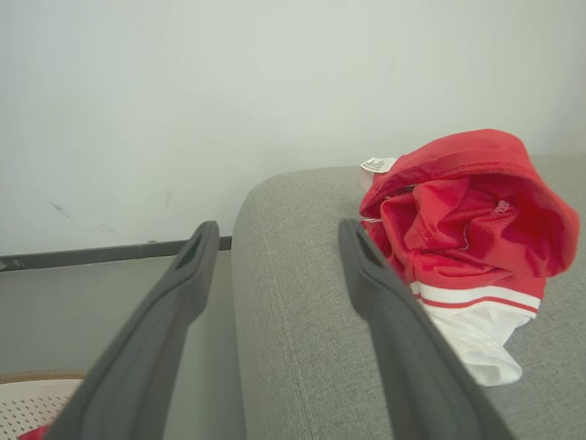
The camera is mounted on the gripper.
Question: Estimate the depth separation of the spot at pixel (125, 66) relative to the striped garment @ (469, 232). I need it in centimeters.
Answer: 37.5

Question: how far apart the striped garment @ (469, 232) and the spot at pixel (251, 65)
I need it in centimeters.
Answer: 58.2

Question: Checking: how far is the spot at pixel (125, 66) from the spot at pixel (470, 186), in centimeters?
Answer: 65.6

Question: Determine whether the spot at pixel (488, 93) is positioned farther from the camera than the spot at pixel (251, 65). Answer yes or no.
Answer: yes

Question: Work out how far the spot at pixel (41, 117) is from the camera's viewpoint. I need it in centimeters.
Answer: 60.6

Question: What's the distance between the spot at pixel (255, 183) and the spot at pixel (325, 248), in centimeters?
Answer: 49.6

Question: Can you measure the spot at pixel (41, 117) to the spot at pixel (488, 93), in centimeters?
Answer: 102.5

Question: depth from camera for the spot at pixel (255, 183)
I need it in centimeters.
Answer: 79.8

